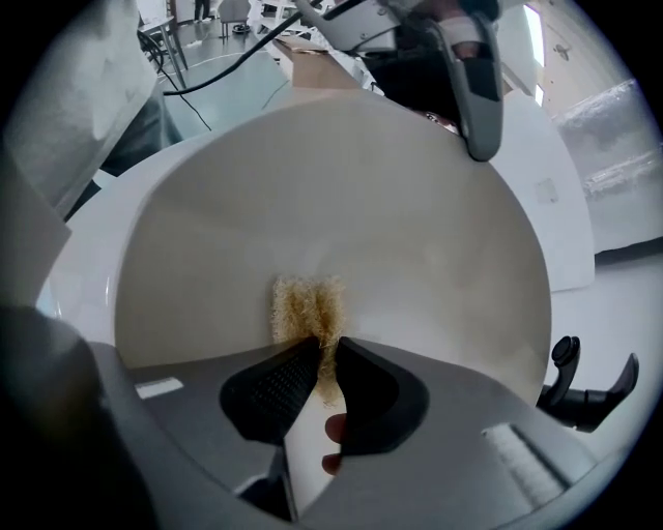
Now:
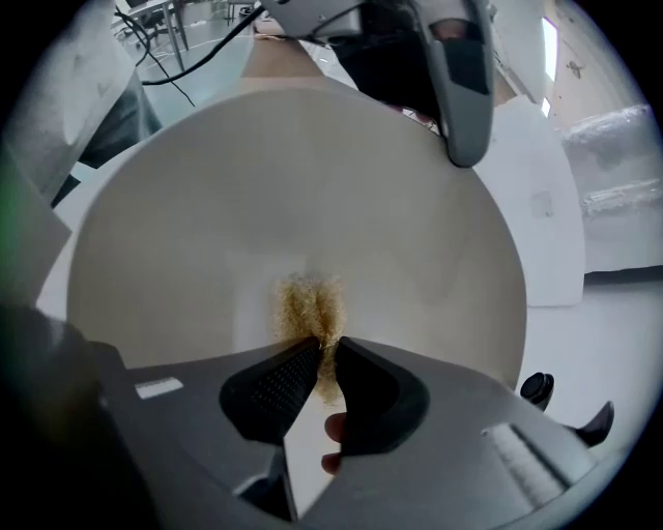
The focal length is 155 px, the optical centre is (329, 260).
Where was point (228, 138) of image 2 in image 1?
[280, 138]
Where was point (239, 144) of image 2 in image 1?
[292, 144]
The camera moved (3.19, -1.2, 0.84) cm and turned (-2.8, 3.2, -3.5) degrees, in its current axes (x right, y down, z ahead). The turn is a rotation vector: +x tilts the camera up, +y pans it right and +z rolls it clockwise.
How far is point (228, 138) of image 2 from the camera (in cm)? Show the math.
In image 1: (280, 138)
Lens distortion: too large to triangulate
Depth by eye ~ 7.4 cm
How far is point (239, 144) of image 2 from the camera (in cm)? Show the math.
In image 1: (292, 144)
Lens distortion: too large to triangulate
Depth by eye ~ 7.8 cm
